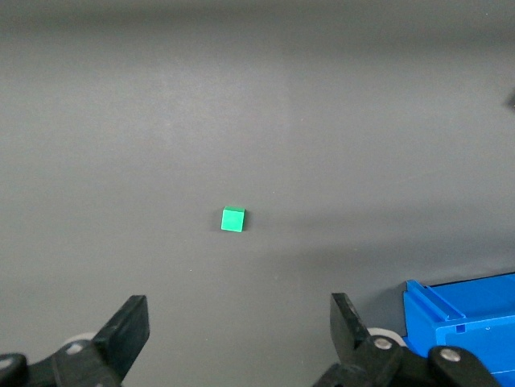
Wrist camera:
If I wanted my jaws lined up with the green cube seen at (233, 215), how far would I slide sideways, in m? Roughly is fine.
About 0.04 metres to the left, I think.
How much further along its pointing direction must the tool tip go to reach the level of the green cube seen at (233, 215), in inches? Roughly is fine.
Something like 16 inches.
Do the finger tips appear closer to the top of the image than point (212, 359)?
Yes.
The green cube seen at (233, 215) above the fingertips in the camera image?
Yes.
